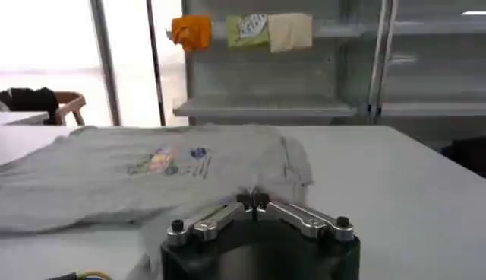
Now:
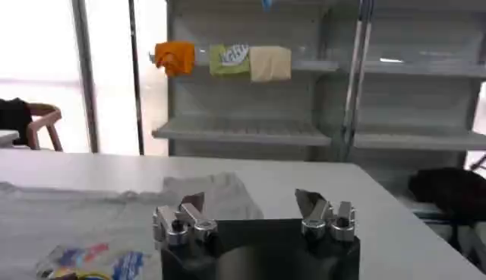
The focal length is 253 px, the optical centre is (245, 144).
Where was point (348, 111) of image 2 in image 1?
[375, 78]
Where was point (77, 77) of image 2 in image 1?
[98, 64]
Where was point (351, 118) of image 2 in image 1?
[378, 85]
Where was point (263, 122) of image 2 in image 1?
[283, 98]
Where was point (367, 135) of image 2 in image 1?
[397, 104]
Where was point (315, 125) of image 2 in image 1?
[339, 98]
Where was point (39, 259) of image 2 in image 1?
[72, 211]
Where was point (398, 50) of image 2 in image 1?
[430, 11]
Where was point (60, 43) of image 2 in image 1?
[79, 31]
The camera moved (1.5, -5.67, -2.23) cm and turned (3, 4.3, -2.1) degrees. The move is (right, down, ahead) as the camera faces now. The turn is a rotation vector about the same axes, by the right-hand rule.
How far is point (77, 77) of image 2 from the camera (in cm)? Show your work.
Same point in image 1: (98, 64)
Lens distortion: small
With the camera's turn undone = (98, 64) rotated by (-3, -4.3, 2.1) degrees = (77, 69)
Shift in y = 69 - 77 = -8 px, too small to triangulate
Depth by eye ≈ 181.6 cm
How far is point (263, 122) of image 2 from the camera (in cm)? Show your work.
Same point in image 1: (283, 98)
Lens distortion: small
With the camera's turn undone = (283, 98) rotated by (-3, -4.3, 2.1) degrees = (265, 113)
Shift in y = 113 - 122 = -9 px, too small to triangulate
Depth by eye ≈ 149.5 cm
